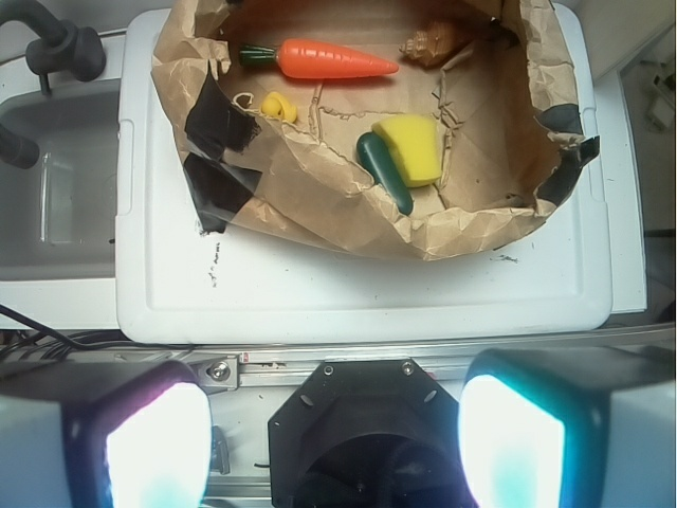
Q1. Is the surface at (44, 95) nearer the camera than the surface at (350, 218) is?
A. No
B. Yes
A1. A. No

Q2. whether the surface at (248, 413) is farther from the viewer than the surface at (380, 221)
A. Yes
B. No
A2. A. Yes

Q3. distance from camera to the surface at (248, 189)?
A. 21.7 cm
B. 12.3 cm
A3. A. 21.7 cm

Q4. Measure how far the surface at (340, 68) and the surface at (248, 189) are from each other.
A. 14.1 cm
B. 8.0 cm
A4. A. 14.1 cm

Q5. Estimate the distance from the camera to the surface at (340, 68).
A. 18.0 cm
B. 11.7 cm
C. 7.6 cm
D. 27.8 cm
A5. D. 27.8 cm

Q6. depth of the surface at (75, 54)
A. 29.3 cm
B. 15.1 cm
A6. A. 29.3 cm

